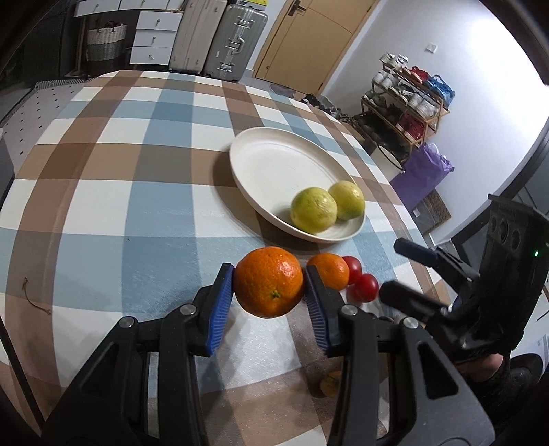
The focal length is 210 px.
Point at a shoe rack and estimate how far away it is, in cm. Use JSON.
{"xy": [431, 127], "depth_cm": 112.9}
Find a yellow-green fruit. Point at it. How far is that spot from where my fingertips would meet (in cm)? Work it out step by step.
Where the fingertips would meet: pixel (268, 269), depth ≈ 13.1 cm
Yellow-green fruit: pixel (313, 212), depth ≈ 19.6 cm
Ahead = object depth - fingertip depth = 19.6 - 13.1 = 6.5 cm
Right of the fingertips ≈ 4.2 cm
Down from the fingertips ≈ -3.7 cm
Straight-line distance = √(ahead² + right² + down²) = √(6.5² + 4.2² + (-3.7)²) = 8.6 cm
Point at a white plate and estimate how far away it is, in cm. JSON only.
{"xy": [273, 163], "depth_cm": 28.3}
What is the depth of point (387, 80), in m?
1.218
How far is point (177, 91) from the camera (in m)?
0.326
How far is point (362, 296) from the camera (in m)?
0.191
